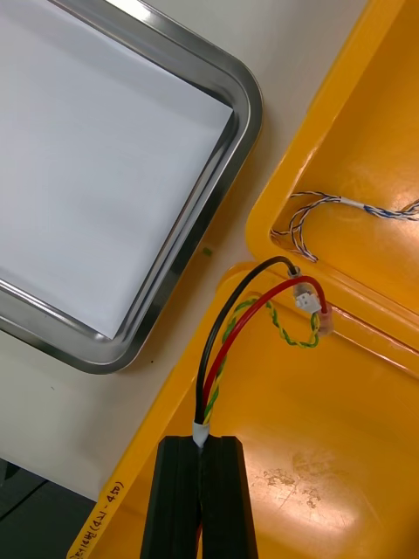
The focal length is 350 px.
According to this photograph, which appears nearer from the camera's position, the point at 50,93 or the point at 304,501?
the point at 50,93

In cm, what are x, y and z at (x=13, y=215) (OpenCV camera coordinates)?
(-15.5, -5.3, 28.1)

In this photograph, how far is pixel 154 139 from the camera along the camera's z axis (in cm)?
26.3

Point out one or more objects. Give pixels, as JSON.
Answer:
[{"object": "small white connector", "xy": [304, 301]}]

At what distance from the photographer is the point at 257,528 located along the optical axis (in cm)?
34.4

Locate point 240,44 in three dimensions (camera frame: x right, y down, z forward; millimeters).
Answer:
(28, -170, 248)

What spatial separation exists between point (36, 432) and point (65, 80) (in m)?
0.317

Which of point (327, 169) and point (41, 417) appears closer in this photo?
point (327, 169)

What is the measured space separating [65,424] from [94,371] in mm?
95

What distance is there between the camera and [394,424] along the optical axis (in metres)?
0.310

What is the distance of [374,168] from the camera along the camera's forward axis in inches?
10.30

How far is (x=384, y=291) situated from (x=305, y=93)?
0.553 feet

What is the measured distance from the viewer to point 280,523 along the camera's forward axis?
34.1 cm

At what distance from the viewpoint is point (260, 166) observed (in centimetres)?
26.8

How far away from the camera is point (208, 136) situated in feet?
0.852

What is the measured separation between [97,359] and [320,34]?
298 mm

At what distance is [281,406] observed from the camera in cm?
31.1
